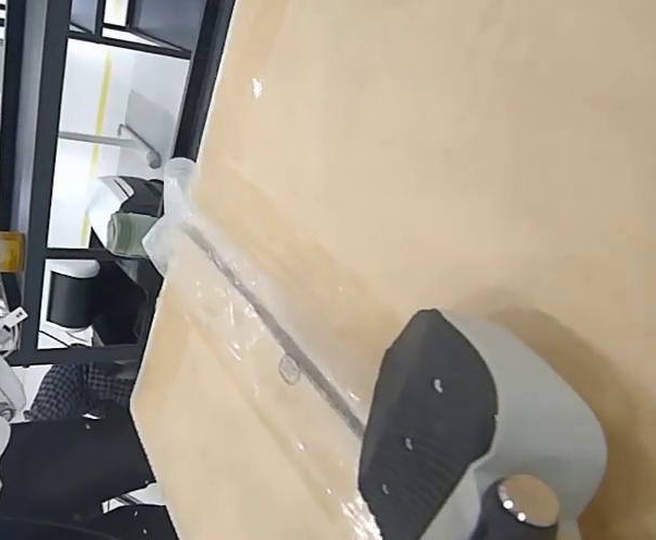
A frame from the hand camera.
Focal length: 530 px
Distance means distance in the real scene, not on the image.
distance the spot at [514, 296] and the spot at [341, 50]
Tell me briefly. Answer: About 0.084 m, straight-line.
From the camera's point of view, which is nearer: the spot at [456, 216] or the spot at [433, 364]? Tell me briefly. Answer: Going with the spot at [433, 364].
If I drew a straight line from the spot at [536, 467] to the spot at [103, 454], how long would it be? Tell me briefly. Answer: 0.914 m or so.
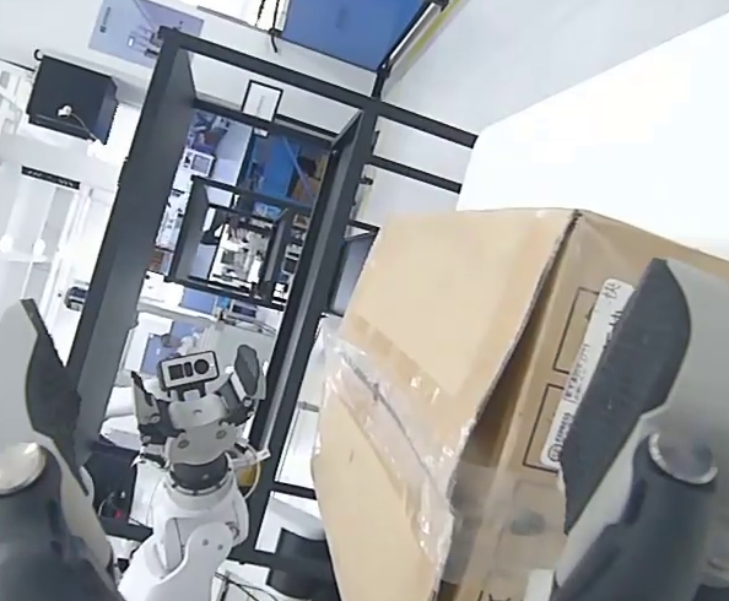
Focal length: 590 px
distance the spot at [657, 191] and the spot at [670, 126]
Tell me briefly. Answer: About 0.052 m, straight-line.
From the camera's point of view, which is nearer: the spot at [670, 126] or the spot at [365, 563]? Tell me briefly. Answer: Going with the spot at [365, 563].
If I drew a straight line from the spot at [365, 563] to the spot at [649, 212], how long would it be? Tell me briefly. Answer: 0.311 m or so.
